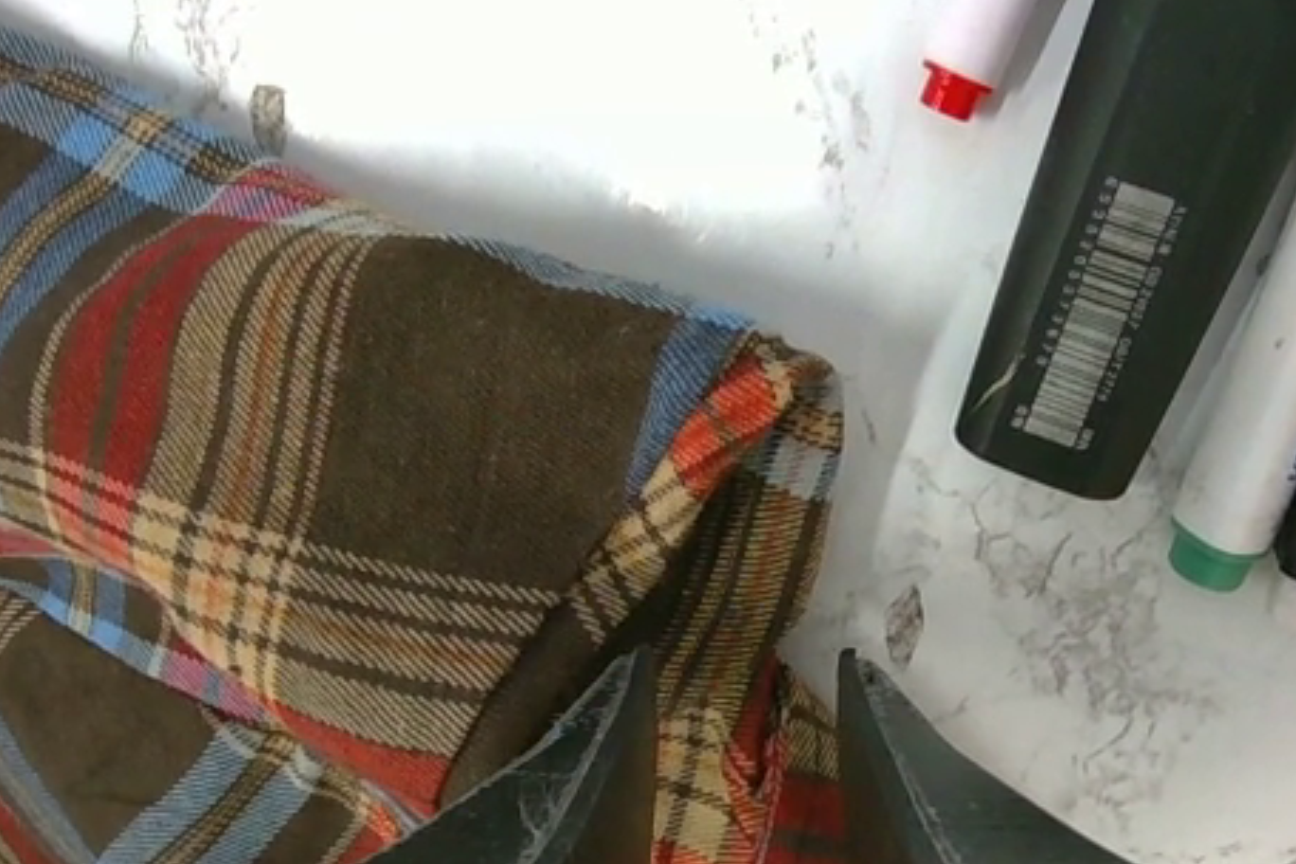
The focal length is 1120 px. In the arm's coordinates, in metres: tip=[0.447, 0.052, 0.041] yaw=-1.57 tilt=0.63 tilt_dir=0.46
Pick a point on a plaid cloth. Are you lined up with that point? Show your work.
Plaid cloth: pixel (268, 498)
Going straight down, the gripper lands at: (773, 655)
Offset right in the image ≈ -0.064 m
Offset up in the image ≈ 0.025 m
Image right, in the arm's axes = (cos(yaw), sin(yaw)) = (cos(-1.57), sin(-1.57)) = (0.001, -1.000)
Image up, in the arm's axes = (-sin(yaw), cos(yaw)) = (1.000, 0.001)
Move = offset right * image right + offset up * image up = -0.064 * (0.001, -1.000) + 0.025 * (1.000, 0.001) = (0.025, 0.064) m
Goal = tip + move = (0.447, 0.052) + (0.025, 0.064) = (0.472, 0.116) m
Length of the move = sqrt(0.025^2 + 0.064^2) = 0.069 m
Lined up (within 0.02 m)? 0.069 >= 0.02, so no
